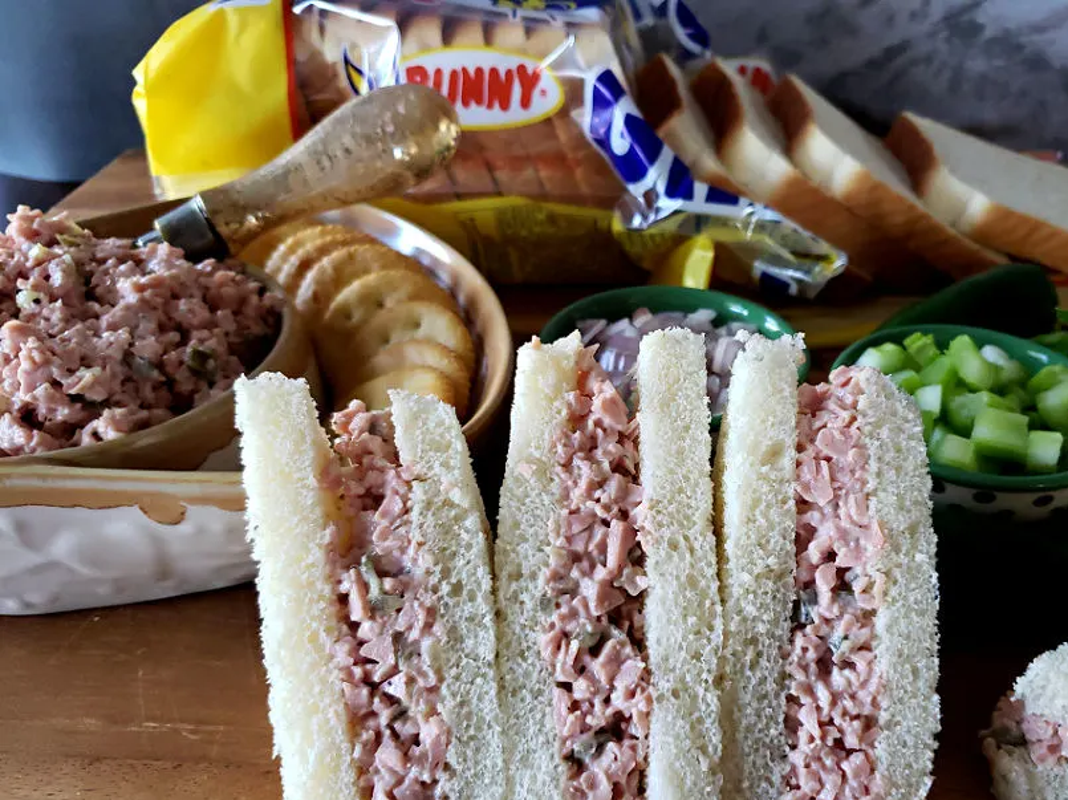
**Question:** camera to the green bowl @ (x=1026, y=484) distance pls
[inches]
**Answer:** 11.0 inches

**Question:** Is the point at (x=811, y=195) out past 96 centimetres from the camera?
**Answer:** nope

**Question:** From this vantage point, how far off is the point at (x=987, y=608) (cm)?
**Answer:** 29.6 centimetres

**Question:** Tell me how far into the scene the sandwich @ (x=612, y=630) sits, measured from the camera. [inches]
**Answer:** 9.4 inches

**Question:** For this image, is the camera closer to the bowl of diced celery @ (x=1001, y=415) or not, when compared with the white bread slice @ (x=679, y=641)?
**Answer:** nope

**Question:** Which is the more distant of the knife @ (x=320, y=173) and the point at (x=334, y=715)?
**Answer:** the knife @ (x=320, y=173)

